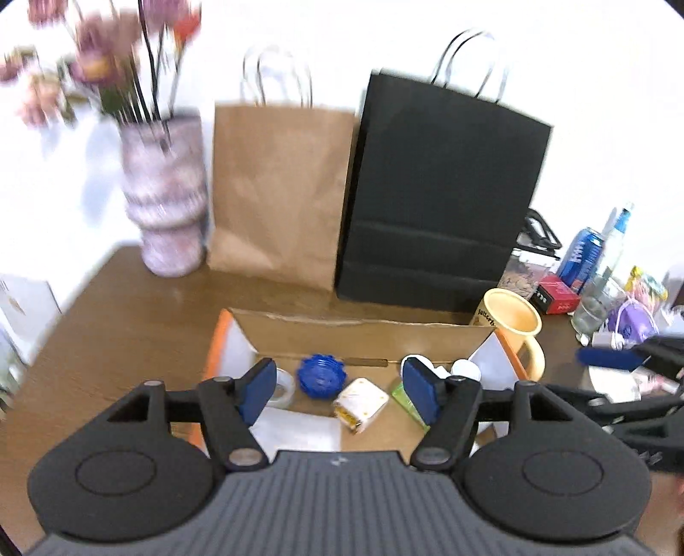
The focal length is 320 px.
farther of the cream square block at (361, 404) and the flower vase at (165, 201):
the flower vase
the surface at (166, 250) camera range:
44.2 centimeters
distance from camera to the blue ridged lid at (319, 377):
33.6 centimeters
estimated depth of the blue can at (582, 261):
53.2 centimeters
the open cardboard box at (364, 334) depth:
35.9 centimeters
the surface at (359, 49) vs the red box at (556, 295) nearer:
the surface at (359, 49)
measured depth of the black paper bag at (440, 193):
39.2 centimeters
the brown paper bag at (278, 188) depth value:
43.2 centimeters
